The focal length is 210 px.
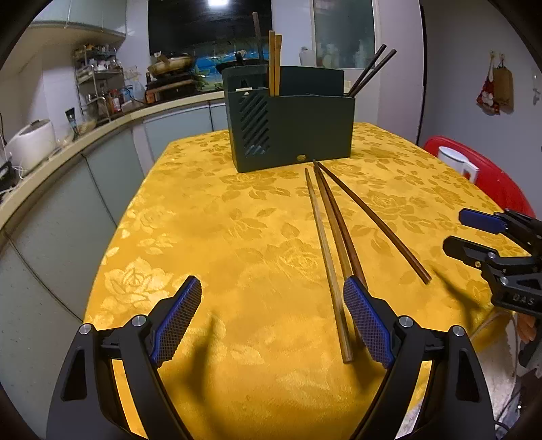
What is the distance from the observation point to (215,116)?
922mm

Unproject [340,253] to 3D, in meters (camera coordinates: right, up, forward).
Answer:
(0.062, -0.025, 0.178)

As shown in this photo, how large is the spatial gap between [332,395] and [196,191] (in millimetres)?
282

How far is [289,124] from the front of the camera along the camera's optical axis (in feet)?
0.942

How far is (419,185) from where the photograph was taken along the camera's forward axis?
27.3 centimetres

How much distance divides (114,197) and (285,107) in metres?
0.808

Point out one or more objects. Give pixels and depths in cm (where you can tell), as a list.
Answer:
- dark green utensil holder (291, 125): 28.8 cm
- red stool (483, 168)
- yellow tablecloth (220, 237): 20.5 cm

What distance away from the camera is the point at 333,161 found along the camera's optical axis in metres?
0.341

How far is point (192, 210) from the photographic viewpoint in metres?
0.245

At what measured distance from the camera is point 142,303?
0.144 meters

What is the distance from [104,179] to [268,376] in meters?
0.881

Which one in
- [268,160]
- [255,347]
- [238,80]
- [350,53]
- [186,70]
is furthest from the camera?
[186,70]

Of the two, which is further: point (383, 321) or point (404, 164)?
point (404, 164)

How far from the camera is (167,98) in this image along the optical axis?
956 millimetres

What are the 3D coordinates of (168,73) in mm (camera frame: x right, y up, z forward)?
(-586, 873, 861)

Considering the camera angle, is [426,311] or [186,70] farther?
[186,70]

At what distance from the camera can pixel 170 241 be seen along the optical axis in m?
0.203

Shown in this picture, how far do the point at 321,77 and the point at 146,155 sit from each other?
103.1cm
